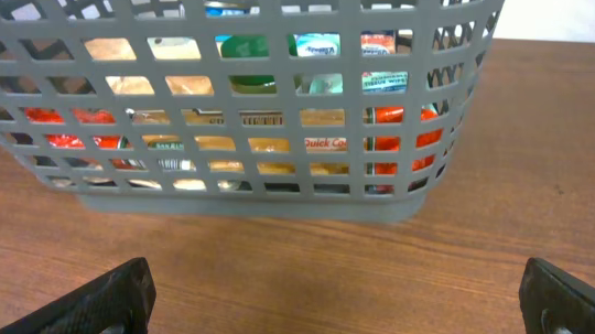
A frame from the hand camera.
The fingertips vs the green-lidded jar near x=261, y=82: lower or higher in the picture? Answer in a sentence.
The fingertips are lower in the picture.
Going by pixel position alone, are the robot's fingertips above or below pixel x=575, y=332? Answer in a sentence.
In the frame, the robot's fingertips are above pixel x=575, y=332.
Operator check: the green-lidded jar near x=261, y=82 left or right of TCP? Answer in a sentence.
With the gripper as reference, the green-lidded jar near x=261, y=82 sits to the left.
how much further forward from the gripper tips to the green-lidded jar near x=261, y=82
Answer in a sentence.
Measured along the approach axis, the fingertips are short of the green-lidded jar near x=261, y=82 by 13.2 cm.
